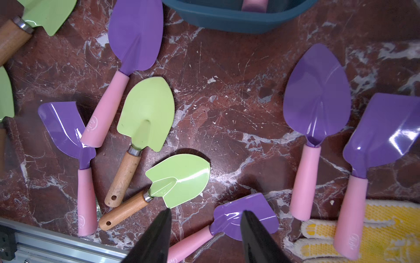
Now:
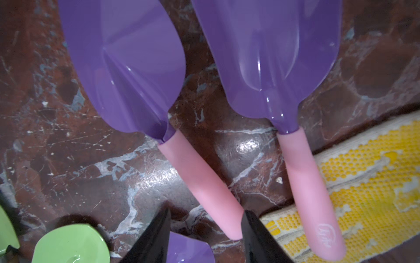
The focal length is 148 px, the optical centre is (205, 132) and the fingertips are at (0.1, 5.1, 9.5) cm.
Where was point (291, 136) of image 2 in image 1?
[360, 180]
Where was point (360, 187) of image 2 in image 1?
[374, 229]
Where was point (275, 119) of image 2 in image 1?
[355, 167]
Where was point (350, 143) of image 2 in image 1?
[381, 202]
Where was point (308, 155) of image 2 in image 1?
[364, 194]
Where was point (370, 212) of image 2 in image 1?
[370, 249]
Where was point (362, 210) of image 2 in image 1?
[366, 245]
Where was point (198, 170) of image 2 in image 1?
[315, 171]
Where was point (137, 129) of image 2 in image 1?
[309, 134]
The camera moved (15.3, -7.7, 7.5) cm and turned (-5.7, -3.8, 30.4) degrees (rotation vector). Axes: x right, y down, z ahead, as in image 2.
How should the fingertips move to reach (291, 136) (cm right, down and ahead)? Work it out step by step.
In image 1: (360, 180)
Lens distortion: small
Corrected for the turn = (360, 180) rotated by (5.7, 3.8, -30.4) degrees = (382, 75)
Parallax in x = 382 - 291 = 91 px
Pixels from centre = 382 - 205 = 177 px
Depth = (focal length × move right - pixels from centre × move ahead) / parallax = (148 × 15.3 - 177 × 7.5) / 91 = (2264.4 - 1327.5) / 91 = 936.9 / 91 = 10.3 cm
Right of the camera = (x - centre x) × depth / focal length = (291 - 205) × 10.3 / 148 = 6.0 cm
Down from the camera = (y - centre y) × depth / focal length = (136 - 132) × 10.3 / 148 = 0.3 cm
From the fingertips = (right, down, depth) - fingertips = (6.0, 0.3, 10.3) - (0.1, 5.1, 9.5) = (5.9, -4.8, 0.8) cm
Between the fingers? no
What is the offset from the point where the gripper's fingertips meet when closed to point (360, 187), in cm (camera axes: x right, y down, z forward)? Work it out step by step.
In image 1: (374, 229)
Lens distortion: small, but non-square pixels can throw off triangulation
Depth by eye ≈ 12.3 cm
Right of the camera ≈ 13.0 cm
Down from the camera ≈ 4.3 cm
From the fingertips = (right, down, depth) - fingertips = (13.0, 4.3, 12.3) - (0.1, 5.1, 9.5) = (12.9, -0.8, 2.8) cm
Between the fingers? no
